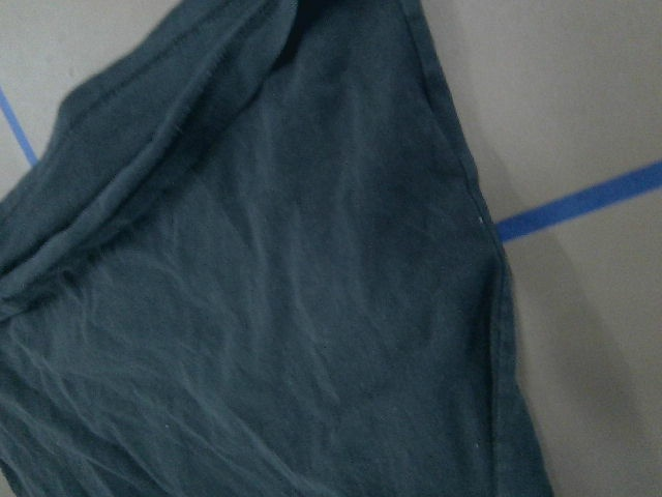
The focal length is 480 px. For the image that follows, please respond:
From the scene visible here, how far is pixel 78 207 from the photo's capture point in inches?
12.15

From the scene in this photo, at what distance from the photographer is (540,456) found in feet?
0.732

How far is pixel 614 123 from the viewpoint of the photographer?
0.577ft

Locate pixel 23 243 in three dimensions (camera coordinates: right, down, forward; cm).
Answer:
(-22.7, -0.2, 35.0)

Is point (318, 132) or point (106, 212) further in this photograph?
point (106, 212)

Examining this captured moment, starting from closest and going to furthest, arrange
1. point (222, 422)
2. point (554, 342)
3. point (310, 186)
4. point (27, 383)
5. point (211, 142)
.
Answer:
point (554, 342) < point (310, 186) < point (211, 142) < point (222, 422) < point (27, 383)

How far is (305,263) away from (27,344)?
11.24 inches

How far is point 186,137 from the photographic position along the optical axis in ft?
0.841

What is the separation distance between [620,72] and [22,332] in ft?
1.428

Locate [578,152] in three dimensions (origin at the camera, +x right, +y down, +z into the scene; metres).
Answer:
(0.095, -0.036, 0.184)

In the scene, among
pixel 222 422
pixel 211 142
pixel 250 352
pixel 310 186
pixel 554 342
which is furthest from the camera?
pixel 222 422

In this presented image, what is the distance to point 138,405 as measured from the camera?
13.72 inches

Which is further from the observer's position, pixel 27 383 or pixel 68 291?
pixel 27 383

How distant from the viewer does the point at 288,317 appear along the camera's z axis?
258 millimetres

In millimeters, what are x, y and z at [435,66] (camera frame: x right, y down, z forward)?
(43, -74, 196)

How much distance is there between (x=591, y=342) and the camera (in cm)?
20.1

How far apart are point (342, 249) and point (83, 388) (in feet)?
0.888

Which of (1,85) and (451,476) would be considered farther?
(1,85)

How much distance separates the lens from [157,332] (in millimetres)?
314

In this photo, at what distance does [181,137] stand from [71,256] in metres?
0.139

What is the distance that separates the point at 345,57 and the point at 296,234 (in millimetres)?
86

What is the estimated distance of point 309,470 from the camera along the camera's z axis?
0.284 m

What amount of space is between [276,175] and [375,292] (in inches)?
2.97
